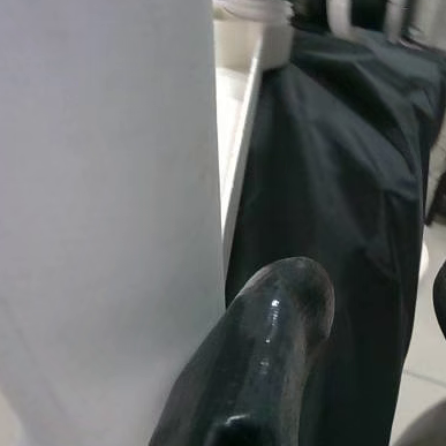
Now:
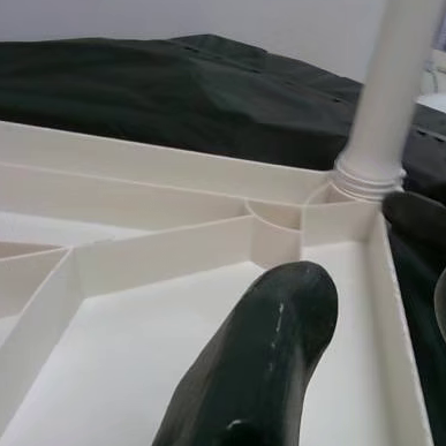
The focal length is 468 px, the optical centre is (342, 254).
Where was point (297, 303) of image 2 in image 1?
on the gripper
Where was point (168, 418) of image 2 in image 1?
on the gripper
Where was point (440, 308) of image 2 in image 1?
on the gripper
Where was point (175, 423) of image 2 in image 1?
on the gripper
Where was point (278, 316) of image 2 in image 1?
on the gripper
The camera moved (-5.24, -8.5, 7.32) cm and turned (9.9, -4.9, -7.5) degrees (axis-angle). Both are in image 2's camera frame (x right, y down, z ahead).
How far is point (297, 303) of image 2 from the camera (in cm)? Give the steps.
In image 1: it moves with the camera, so can't triangulate
Depth ≈ 8.1 cm
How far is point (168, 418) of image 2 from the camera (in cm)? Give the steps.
In image 1: it moves with the camera, so can't triangulate
Depth ≈ 6.2 cm
